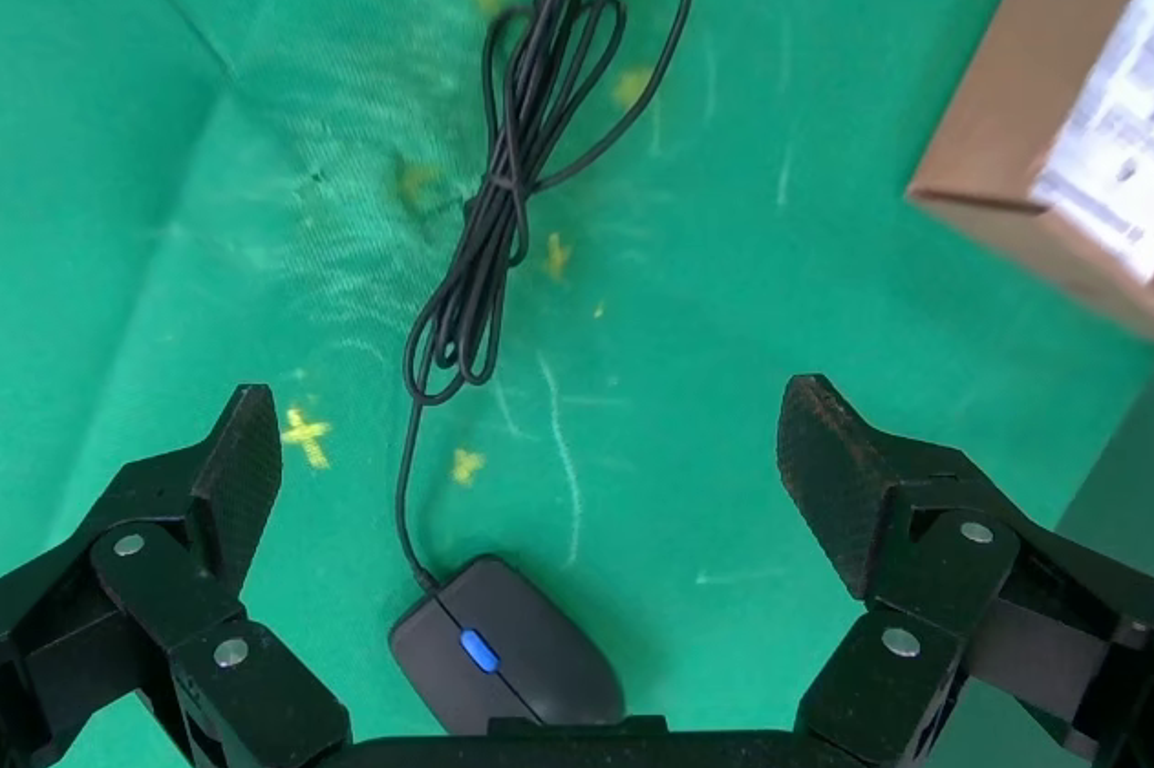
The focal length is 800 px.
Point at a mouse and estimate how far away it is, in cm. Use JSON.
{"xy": [496, 655], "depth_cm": 28.9}
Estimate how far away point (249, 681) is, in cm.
7.8
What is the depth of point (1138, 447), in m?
0.397
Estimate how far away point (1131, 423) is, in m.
0.391
